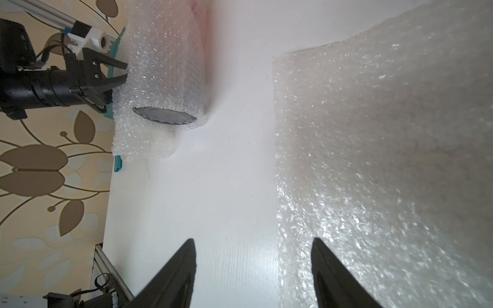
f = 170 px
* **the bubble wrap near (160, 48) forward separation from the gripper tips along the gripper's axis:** 0.209 m.
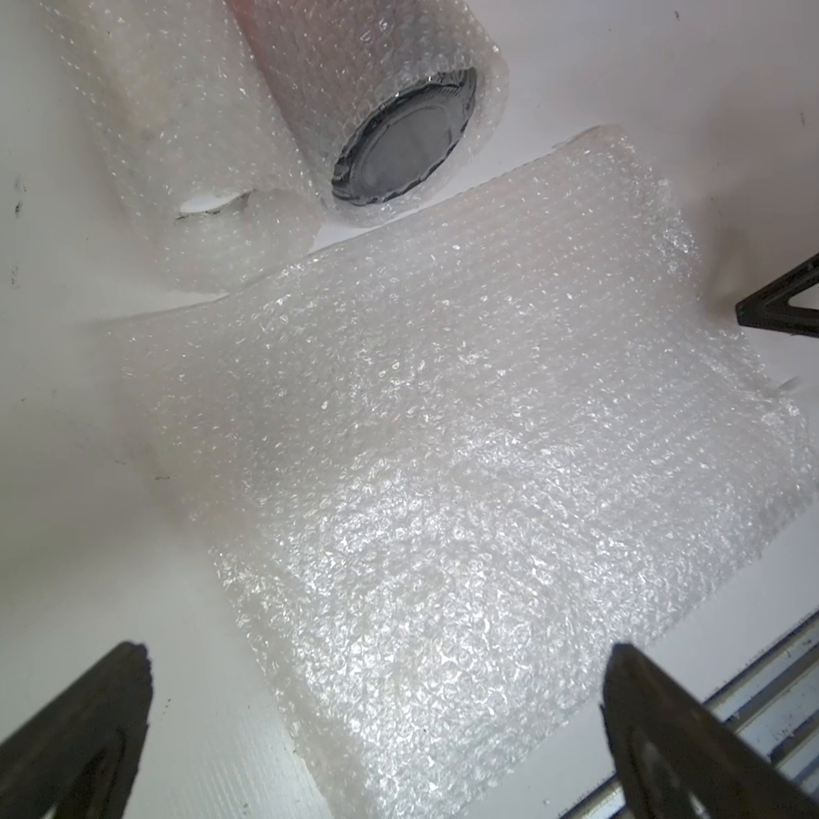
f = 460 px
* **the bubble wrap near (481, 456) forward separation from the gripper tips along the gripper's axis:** 0.181 m.
